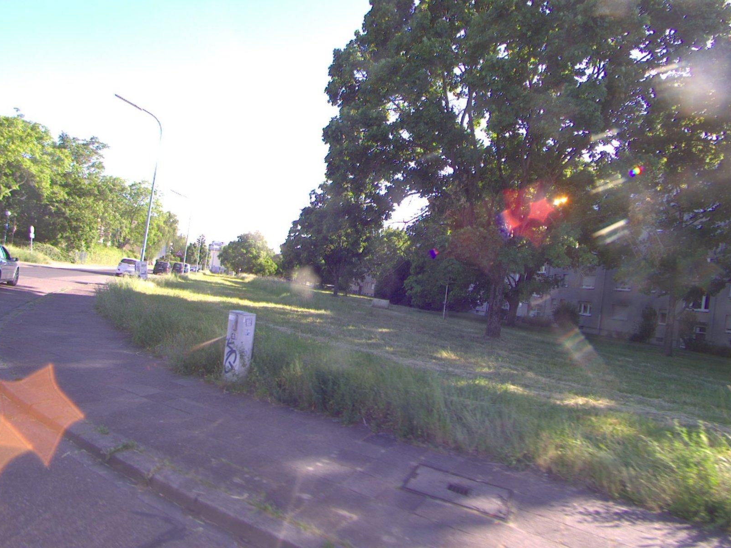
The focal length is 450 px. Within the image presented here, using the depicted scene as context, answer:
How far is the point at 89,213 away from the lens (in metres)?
50.1

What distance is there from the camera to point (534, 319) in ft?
153

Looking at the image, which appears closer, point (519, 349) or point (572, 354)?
point (519, 349)

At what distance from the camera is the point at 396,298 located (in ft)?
175

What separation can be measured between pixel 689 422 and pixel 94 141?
56587 millimetres

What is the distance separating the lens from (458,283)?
36.0m

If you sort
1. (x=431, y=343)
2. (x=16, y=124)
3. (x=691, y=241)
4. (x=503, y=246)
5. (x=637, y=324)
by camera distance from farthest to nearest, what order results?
(x=637, y=324) > (x=16, y=124) > (x=691, y=241) > (x=503, y=246) > (x=431, y=343)

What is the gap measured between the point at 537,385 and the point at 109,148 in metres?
55.4

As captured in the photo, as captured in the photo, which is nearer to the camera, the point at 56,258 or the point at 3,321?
the point at 3,321

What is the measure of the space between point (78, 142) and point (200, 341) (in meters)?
48.6

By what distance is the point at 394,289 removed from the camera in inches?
2108

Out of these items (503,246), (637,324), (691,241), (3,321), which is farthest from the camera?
(637,324)

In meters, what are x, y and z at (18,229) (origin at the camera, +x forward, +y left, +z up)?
(50.79, 39.62, 4.93)

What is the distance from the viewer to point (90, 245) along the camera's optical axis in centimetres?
5302

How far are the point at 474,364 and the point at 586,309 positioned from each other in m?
43.3

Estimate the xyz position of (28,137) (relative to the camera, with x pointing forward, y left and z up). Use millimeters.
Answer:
(37162, 27961, 10932)

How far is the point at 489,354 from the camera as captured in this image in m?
12.1

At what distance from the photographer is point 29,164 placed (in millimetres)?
37825

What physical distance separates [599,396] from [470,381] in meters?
2.24

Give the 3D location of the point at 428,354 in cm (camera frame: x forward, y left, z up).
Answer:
(977, -137, -168)

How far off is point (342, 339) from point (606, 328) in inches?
1635

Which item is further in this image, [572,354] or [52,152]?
[52,152]

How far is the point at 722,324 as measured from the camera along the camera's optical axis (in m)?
35.5
